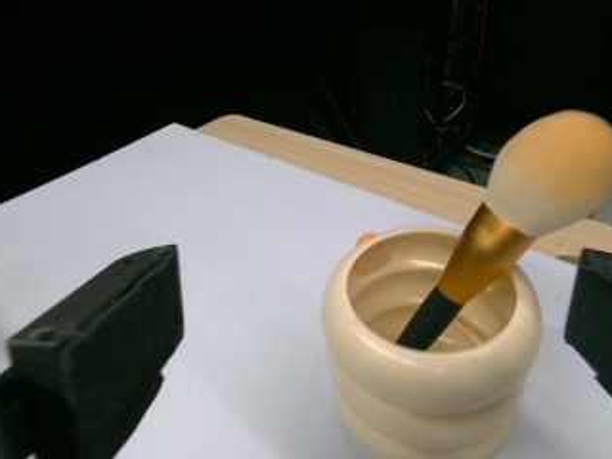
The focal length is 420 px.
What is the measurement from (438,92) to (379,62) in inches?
12.46

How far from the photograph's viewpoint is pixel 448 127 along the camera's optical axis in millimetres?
1547

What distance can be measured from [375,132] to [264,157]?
41.67 inches

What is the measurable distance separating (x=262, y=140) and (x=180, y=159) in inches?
4.65

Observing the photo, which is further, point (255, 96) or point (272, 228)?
point (255, 96)

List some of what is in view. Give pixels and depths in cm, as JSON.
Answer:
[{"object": "makeup brush", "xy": [503, 238], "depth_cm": 17.6}]

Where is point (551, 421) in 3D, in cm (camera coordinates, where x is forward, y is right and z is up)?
(22.7, 14.0, -11.0)

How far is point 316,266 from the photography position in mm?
353

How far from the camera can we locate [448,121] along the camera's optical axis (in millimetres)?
1534

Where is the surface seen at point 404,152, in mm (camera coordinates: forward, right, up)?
(1469, 353, 277)

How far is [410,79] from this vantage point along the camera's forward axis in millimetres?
1318

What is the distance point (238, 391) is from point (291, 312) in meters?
0.07

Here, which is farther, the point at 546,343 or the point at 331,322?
the point at 546,343

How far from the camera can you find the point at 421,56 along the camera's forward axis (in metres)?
1.27

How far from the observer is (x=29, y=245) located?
429mm

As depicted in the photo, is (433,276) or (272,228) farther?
(272,228)

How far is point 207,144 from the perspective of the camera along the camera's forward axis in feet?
1.83

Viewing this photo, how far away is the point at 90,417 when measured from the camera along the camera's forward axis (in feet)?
0.20
